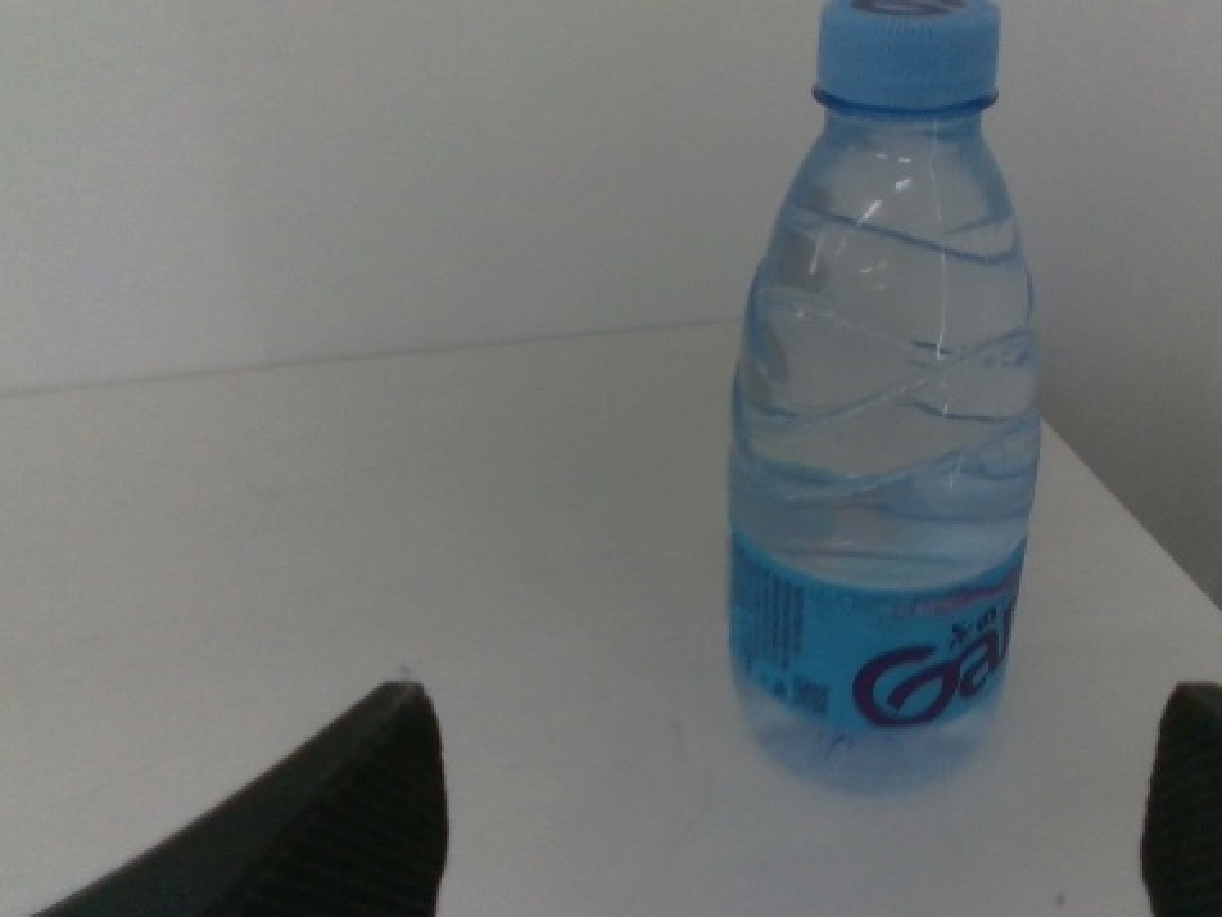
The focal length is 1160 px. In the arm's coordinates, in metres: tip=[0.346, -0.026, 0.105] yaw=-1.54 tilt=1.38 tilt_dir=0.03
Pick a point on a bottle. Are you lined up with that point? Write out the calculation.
Bottle: pixel (889, 440)
Going straight down, the gripper lands: below the image
Gap right in the image ≈ 0.022 m
Gap up in the image ≈ 0.104 m
Image right, in the arm's axes = (cos(yaw), sin(yaw)) = (cos(-1.54), sin(-1.54)) = (0.031, -1.000)
Image up, in the arm's axes = (-sin(yaw), cos(yaw)) = (1.000, 0.031)
Move = gap right × image right + gap up × image up = 0.022 × (0.031, -1.000) + 0.104 × (1.000, 0.031) = (0.105, -0.019) m
Target = tip + move = (0.346, -0.026) + (0.105, -0.019) = (0.451, -0.045) m
Distance to move = √(0.105² + (-0.019)²) = 0.107 m
Lined up (within 0.02 m)? 0.107 ≥ 0.02, so no
